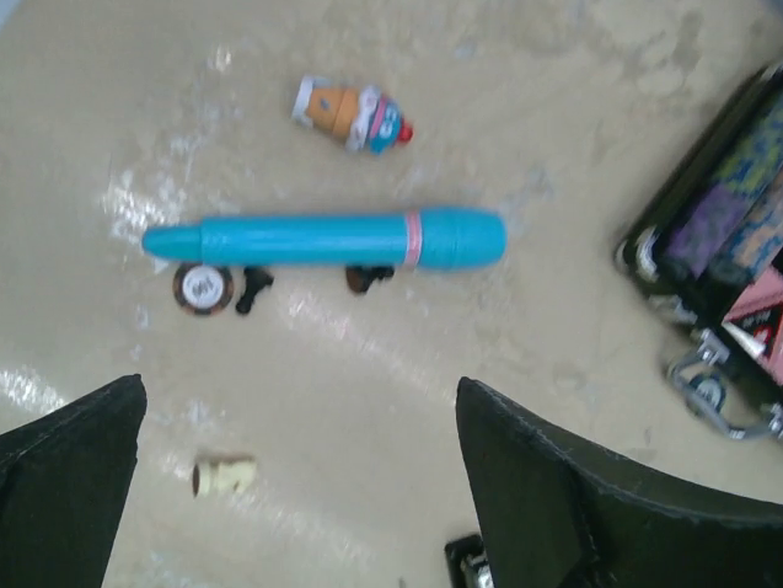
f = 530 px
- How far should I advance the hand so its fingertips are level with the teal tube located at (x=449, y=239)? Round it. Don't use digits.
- eighteen centimetres
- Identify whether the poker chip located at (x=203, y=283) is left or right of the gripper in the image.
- left
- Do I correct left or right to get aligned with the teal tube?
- right
